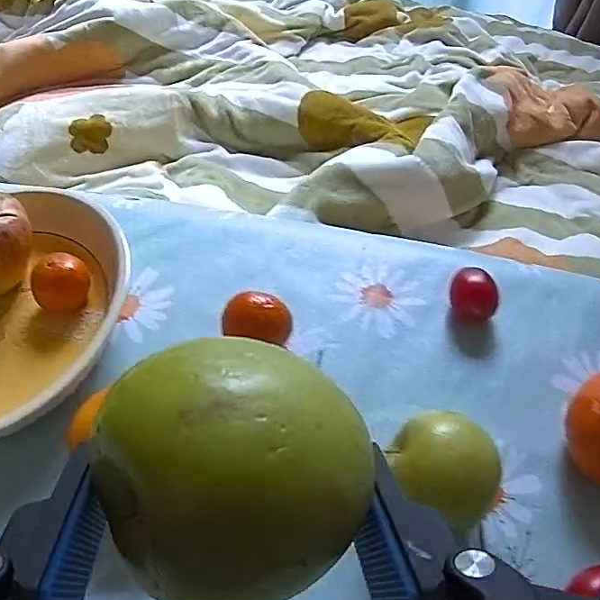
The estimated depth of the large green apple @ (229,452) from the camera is 8.1cm.
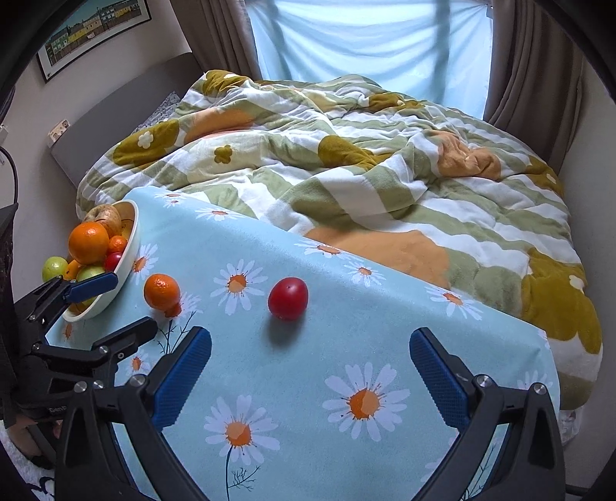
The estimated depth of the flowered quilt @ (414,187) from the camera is 45.8cm.
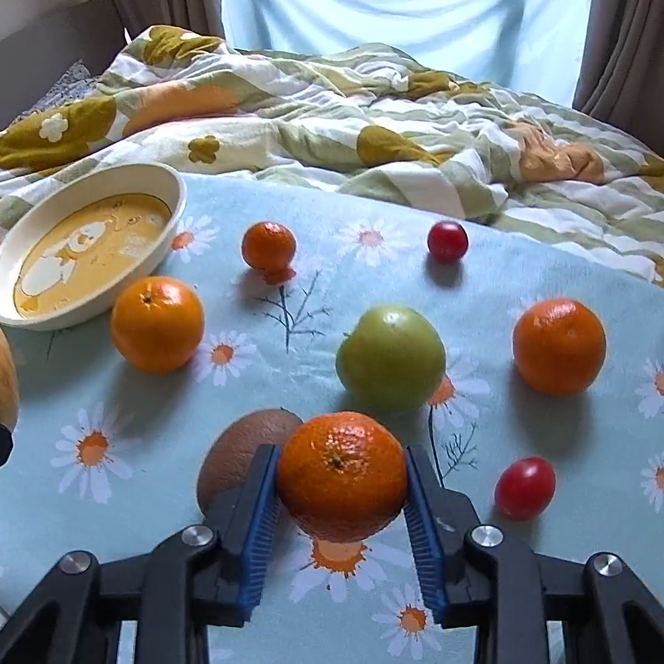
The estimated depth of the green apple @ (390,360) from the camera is 19.5cm.
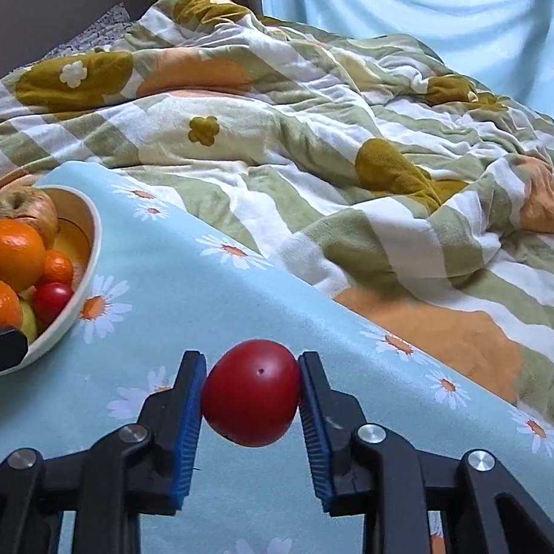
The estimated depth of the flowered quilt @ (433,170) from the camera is 60.5cm.
